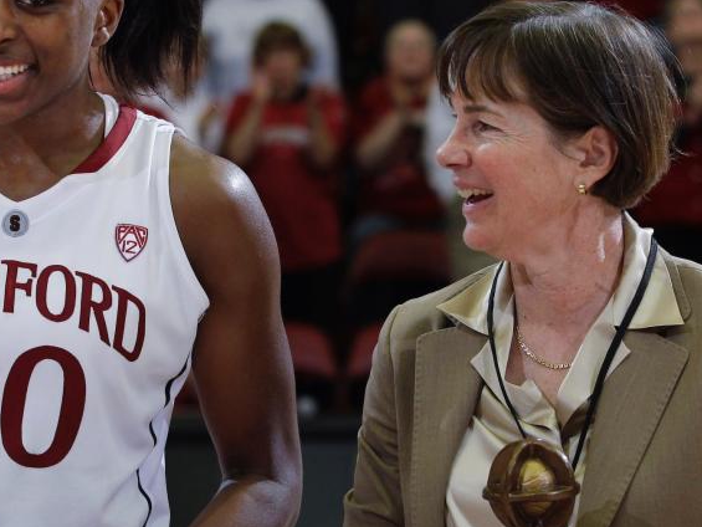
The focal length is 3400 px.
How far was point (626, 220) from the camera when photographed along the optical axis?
4.58 m

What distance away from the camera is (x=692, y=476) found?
4.19m

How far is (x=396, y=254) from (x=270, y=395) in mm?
8351

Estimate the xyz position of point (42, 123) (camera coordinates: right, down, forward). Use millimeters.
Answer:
(-433, -196, 4775)

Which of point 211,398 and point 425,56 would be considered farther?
point 425,56

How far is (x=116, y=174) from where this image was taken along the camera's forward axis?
4.77 m

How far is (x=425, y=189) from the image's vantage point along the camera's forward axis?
13.7 metres

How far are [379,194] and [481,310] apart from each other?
924cm

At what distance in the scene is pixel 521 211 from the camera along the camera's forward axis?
4.29 meters

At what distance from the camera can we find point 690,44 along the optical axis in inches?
526

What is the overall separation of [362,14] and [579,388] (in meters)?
11.9

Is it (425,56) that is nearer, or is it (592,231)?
(592,231)

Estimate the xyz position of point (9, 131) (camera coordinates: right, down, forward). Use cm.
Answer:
(-48, -19, 479)

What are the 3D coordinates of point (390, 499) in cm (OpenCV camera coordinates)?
(5, 32, 458)

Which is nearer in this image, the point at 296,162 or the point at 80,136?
the point at 80,136

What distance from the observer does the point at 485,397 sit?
14.5 ft

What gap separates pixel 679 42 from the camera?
13.7 m

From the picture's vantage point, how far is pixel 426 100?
1399cm

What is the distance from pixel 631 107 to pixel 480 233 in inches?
9.7

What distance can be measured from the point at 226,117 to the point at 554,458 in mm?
10262

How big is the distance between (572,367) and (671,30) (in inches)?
368
